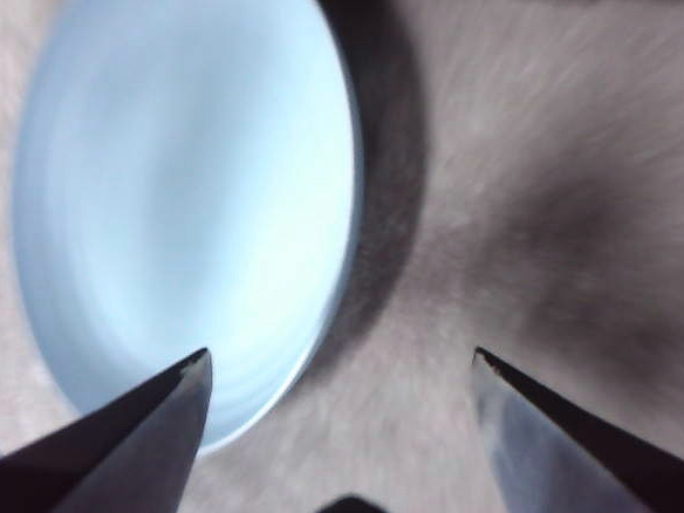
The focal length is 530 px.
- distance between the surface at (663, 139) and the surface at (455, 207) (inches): 2.2
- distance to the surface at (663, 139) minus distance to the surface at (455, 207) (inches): -1.2
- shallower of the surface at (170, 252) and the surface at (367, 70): surface at (367, 70)
